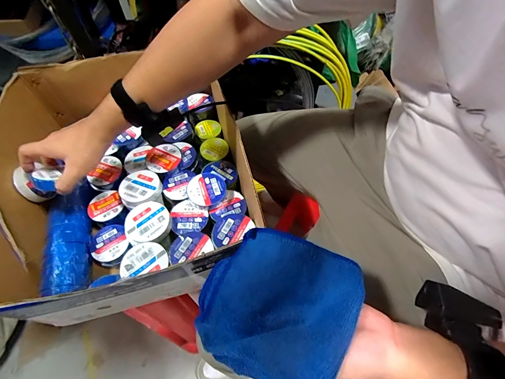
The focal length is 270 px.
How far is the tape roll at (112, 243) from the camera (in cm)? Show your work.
Opposite edges: (110, 225), (110, 267)
Actual span ~ 7.5 cm
Span in pixels = 267 - 225 = 42 px
Distance from the camera = focal length * actual span / span in pixels = 270 * 7.5 / 42 = 48.2 cm
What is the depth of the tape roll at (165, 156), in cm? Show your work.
Opposite edges: (145, 158), (181, 158)
Actual span ~ 6.8 cm
Span in pixels = 181 - 145 = 36 px
Distance from the camera = focal length * actual span / span in pixels = 270 * 6.8 / 36 = 51.0 cm
